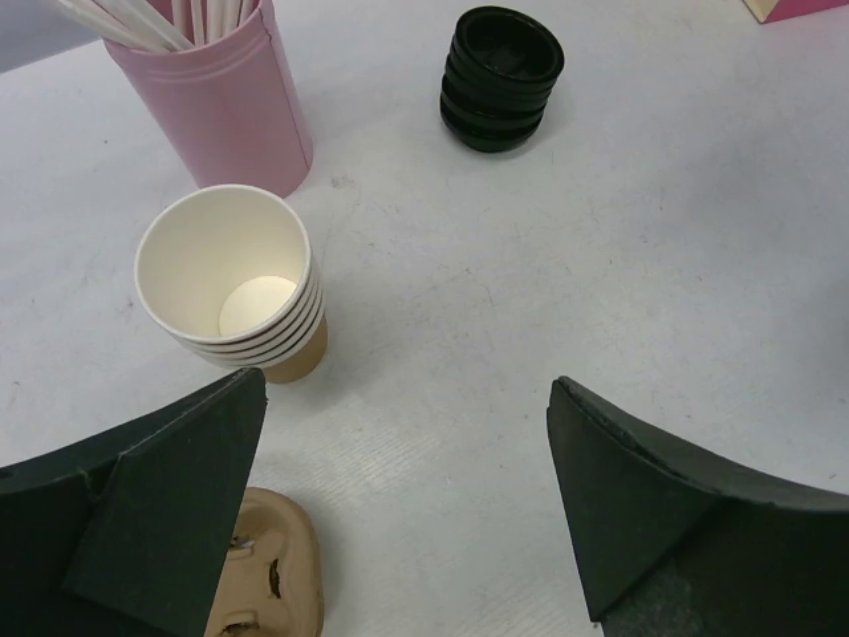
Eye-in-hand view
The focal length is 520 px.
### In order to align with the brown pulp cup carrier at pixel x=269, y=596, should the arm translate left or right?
left

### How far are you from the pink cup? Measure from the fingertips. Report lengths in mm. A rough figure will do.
265

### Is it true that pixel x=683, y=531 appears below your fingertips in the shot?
yes

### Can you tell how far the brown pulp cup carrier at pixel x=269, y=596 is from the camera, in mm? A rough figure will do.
309

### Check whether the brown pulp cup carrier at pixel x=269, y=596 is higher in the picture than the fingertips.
no

